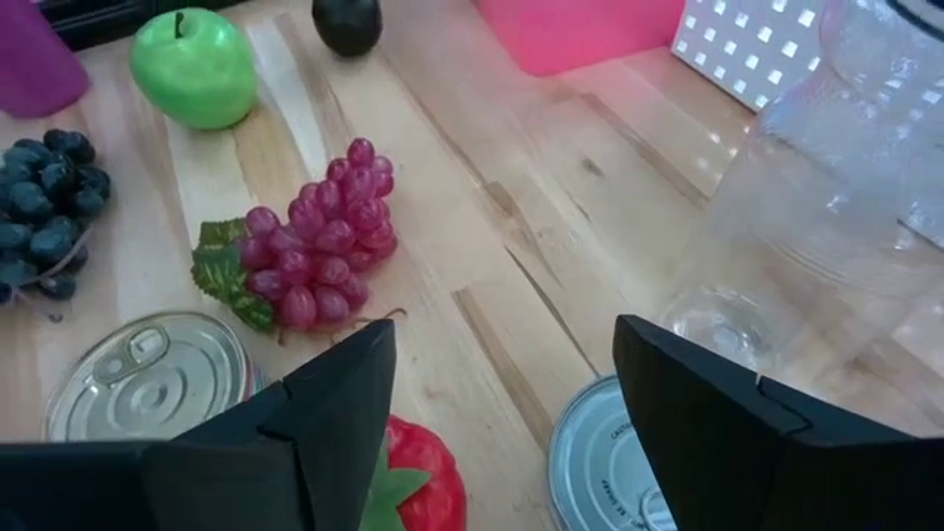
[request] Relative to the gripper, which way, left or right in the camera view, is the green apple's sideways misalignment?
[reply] left
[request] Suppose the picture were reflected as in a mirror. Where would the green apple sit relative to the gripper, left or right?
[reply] right
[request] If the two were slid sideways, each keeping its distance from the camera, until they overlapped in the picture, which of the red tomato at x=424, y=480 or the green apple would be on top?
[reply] the red tomato
